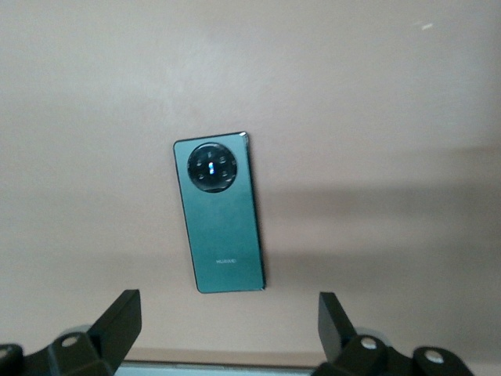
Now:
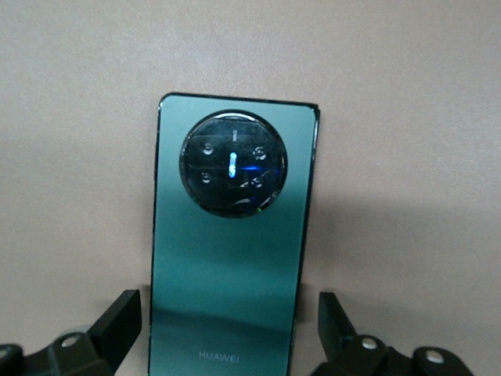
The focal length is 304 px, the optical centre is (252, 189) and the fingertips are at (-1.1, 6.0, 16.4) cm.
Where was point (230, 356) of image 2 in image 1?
[231, 260]
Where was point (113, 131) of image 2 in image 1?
[154, 163]
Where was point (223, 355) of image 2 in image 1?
[228, 260]
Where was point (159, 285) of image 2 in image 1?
[191, 232]
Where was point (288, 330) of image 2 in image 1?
[257, 251]
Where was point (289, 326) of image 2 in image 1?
[257, 248]
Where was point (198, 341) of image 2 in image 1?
[214, 256]
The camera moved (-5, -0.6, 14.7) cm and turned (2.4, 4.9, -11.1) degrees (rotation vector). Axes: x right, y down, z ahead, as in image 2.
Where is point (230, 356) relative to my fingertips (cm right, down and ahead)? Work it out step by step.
Same point in image 1: (231, 260)
Lens distortion: small
With the camera's turn undone = (231, 260) rotated by (-2.4, -4.9, 11.1) degrees = (190, 266)
Disparity in y = 266 - 356 = -90 px
Pixels from centre = 266 - 189 = 77 px
Depth = (focal length * move down - pixels from centre * move ahead) / disparity = (304 * (-0.6) - 77 * 14.7) / (-90) = (-182.4 - 1131.9) / (-90) = -1314.3 / (-90) = 14.6 cm
Right of the camera = (x - centre x) * depth / focal length = (230 - 252) * 14.6 / 304 = -1.1 cm
Down from the camera = (y - centre y) * depth / focal length = (356 - 189) * 14.6 / 304 = 8.0 cm
From the fingertips = (right, down, depth) - fingertips = (-1.1, 8.0, 14.6) - (-1.1, 6.0, 16.4) = (0.0, 2.0, -1.8) cm
If I closed now, would that point be between the fingertips? no
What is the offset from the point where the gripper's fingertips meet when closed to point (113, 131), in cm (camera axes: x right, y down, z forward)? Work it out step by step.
Same point in image 1: (154, 163)
Lens distortion: small
With the camera's turn undone = (154, 163) rotated by (-2.4, -4.9, 11.1) degrees = (131, 154)
Disparity in y = 154 - 131 = 23 px
Pixels from centre = 154 - 189 = -35 px
Depth = (focal length * move down - pixels from centre * move ahead) / disparity = (304 * (-0.6) - (-35) * 14.7) / 23 = (-182.4 - (-514.5)) / 23 = 332.1 / 23 = 14.4 cm
Right of the camera = (x - centre x) * depth / focal length = (113 - 252) * 14.4 / 304 = -6.6 cm
Down from the camera = (y - centre y) * depth / focal length = (131 - 189) * 14.4 / 304 = -2.7 cm
From the fingertips = (right, down, depth) - fingertips = (-6.6, -2.7, 14.4) - (-1.1, 6.0, 16.4) = (-5.5, -8.7, -2.0) cm
If I closed now, would that point be between the fingertips? no
